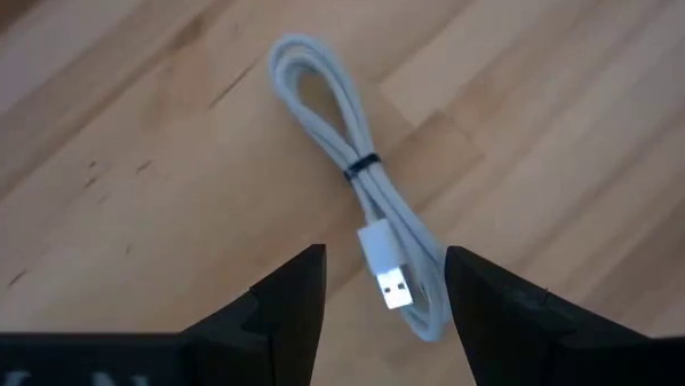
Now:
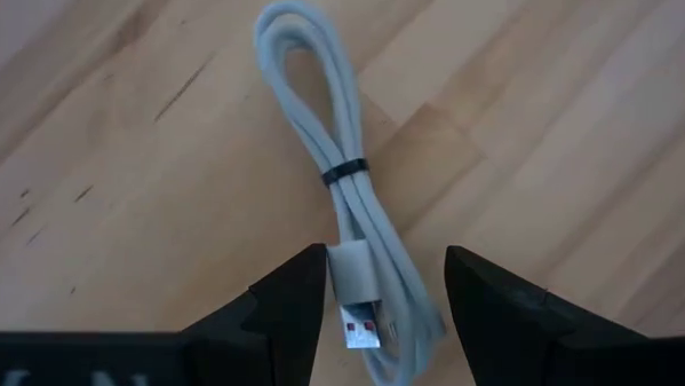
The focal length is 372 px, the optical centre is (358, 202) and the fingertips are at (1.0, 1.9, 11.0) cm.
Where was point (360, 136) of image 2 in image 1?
[370, 138]
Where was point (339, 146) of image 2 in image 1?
[353, 147]
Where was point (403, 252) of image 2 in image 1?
[421, 226]
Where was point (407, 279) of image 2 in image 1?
[428, 248]
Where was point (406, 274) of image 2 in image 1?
[426, 243]
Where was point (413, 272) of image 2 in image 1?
[432, 241]
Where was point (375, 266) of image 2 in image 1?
[398, 239]
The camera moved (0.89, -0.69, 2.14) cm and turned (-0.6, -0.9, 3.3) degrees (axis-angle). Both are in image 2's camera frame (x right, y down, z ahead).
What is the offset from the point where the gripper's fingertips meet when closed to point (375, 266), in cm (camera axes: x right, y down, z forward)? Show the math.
Match in image 1: (398, 239)
Lens distortion: small
Corrected for the turn = (398, 239) rotated by (0.6, 0.9, -3.3) degrees = (406, 233)
Parallax in y = 233 - 266 = -33 px
Pixels from centre = 233 - 202 = 31 px
Depth = (focal length * move down - pixels from centre * move ahead) / parallax = (372 * (-0.69) - 31 * 2.14) / (-33) = (-256.68 - 66.34) / (-33) = -323.02 / (-33) = 9.8 cm
Right of the camera = (x - centre x) * depth / focal length = (375 - 358) * 9.8 / 372 = 0.4 cm
Down from the camera = (y - centre y) * depth / focal length = (266 - 202) * 9.8 / 372 = 1.7 cm
Offset = (right, down, depth) - fingertips = (0.4, 1.7, 9.8) - (1.0, 1.9, 11.0) = (-0.6, -0.2, -1.2) cm
Would the fingertips close on that exact spot? yes
